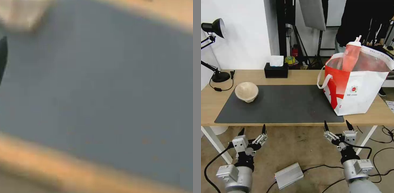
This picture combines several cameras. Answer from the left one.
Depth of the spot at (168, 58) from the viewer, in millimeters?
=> That's 503mm.
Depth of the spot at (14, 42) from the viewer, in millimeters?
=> That's 409mm.
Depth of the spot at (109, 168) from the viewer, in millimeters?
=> That's 304mm.
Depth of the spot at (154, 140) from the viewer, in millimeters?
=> That's 352mm.
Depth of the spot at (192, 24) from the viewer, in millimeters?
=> That's 664mm.
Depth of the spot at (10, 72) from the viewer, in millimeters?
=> That's 361mm.
